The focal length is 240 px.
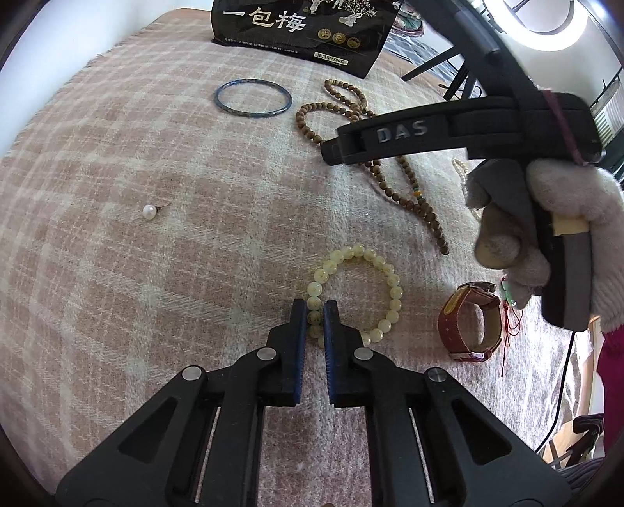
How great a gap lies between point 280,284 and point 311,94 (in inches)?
7.53

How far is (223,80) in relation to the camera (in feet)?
0.598

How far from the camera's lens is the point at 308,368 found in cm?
10.9

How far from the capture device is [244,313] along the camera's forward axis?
0.112 meters

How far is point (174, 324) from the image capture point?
9.8cm

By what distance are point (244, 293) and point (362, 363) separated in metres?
0.068

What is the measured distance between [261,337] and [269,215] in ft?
0.220

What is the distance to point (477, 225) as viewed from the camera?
19.7cm

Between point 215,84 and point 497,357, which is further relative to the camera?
point 215,84

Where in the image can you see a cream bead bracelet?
(394, 291)

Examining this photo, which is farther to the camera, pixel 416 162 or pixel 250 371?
pixel 416 162

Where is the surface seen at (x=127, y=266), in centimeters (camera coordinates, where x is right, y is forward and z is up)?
(-9.8, 9.9, -1.1)

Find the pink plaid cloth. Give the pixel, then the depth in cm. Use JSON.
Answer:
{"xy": [156, 137], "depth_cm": 13.5}

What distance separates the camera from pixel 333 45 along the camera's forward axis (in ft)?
0.755

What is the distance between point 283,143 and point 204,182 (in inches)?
2.55

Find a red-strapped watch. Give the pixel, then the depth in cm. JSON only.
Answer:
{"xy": [452, 324], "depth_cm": 12.5}

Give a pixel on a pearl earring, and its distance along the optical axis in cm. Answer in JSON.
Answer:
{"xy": [149, 213], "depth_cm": 11.2}

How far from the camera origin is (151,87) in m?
0.154

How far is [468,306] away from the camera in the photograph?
0.152 metres

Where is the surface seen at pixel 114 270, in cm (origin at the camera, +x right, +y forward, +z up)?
(-10.6, 9.6, -1.3)

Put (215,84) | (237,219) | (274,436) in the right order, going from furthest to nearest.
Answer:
1. (215,84)
2. (237,219)
3. (274,436)
